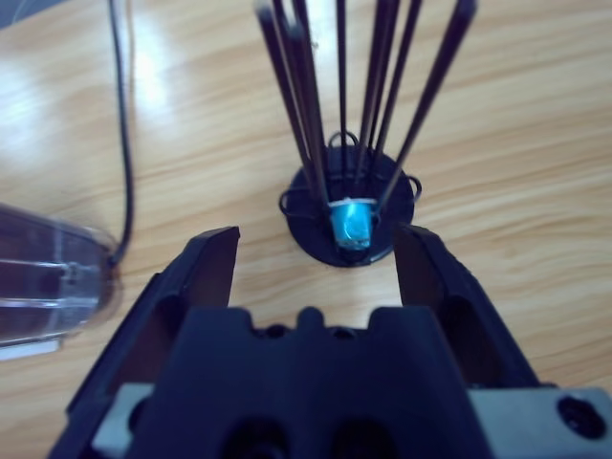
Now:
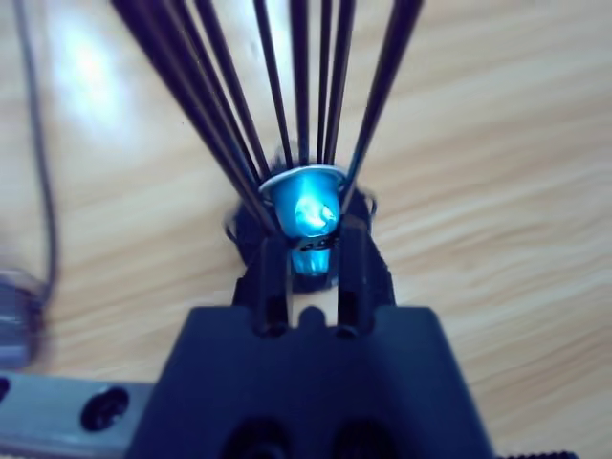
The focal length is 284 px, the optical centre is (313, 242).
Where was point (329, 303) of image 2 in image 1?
[370, 275]
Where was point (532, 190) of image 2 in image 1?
[581, 184]
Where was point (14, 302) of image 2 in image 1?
[94, 254]
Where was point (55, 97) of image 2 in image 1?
[139, 84]
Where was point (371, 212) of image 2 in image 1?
[415, 195]
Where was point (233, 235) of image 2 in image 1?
[285, 209]
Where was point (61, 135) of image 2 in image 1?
[143, 116]
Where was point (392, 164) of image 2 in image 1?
[439, 152]
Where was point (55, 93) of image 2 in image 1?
[139, 80]
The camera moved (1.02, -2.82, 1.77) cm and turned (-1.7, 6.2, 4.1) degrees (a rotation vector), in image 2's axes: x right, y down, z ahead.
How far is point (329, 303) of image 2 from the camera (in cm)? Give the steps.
Match in image 1: (370, 275)
Lens distortion: small
Corrected for the turn = (370, 275) rotated by (1.7, -6.2, -4.1) degrees = (340, 263)
Disparity in y = 263 - 303 = -40 px
Pixels from centre = 263 - 242 = 21 px
Depth = (focal length * move down - pixels from centre * move ahead) / disparity = (284 * (-2.82) - 21 * 1.77) / (-40) = (-800.88 - 37.17) / (-40) = -838.05 / (-40) = 21.0 cm
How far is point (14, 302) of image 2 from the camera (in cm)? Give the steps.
Match in image 1: (94, 254)
Lens distortion: too large to triangulate
Depth by eye ~ 20.4 cm
